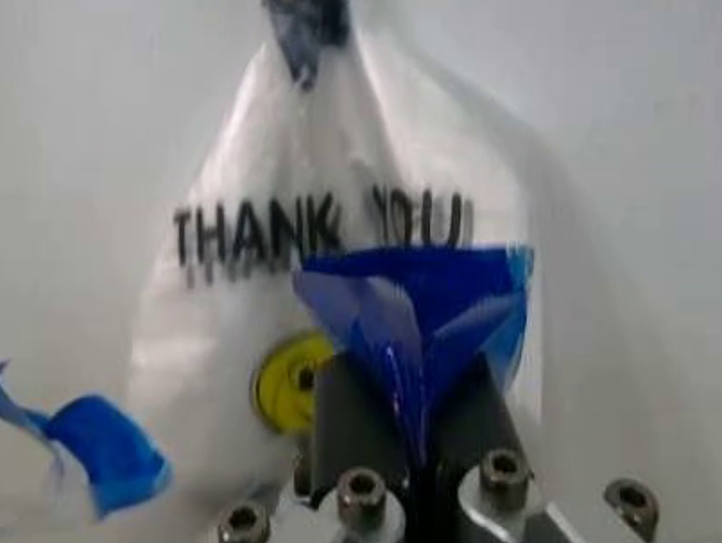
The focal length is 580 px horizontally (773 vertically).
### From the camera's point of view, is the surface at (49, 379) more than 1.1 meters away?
no

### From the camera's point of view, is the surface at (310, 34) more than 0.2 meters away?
yes

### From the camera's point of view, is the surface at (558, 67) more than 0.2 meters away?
yes

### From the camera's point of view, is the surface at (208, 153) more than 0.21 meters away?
yes

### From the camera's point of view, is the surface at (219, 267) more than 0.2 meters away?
yes

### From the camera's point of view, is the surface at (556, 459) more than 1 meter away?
no

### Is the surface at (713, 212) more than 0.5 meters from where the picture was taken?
no

